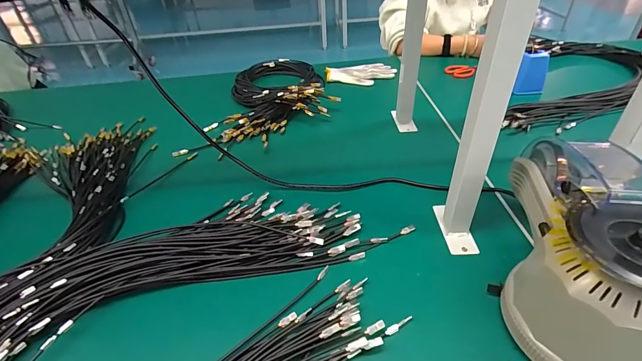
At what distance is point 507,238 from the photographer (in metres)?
0.492

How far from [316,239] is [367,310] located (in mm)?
121

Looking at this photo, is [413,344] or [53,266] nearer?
[413,344]

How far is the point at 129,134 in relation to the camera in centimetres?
81.9

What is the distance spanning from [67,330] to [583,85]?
141.1cm

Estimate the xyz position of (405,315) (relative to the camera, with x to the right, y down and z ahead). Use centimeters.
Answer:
(10.0, 16.0, 40.3)

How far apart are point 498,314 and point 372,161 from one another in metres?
0.362

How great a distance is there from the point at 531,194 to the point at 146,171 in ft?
2.271

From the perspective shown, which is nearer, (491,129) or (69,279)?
(491,129)

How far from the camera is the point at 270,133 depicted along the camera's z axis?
30.49 inches

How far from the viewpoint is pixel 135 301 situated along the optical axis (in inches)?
17.54

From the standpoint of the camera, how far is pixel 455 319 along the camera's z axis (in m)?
0.402

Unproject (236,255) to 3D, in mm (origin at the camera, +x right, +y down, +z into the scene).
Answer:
(-120, 107, 483)

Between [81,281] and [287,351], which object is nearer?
[287,351]

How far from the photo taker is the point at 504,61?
340 mm

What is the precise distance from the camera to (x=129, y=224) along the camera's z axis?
1.906 feet

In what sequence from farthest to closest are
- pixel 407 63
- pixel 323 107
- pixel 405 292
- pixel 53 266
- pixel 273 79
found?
pixel 273 79
pixel 323 107
pixel 407 63
pixel 53 266
pixel 405 292

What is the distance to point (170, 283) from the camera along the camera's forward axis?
45.9 cm

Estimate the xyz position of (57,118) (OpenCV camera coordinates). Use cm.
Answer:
(-80.5, -19.1, 104.0)

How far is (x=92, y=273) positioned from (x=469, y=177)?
51.4cm

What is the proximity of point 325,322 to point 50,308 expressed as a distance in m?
0.349

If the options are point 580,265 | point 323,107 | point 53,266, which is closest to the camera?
point 580,265

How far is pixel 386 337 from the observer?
38.5cm
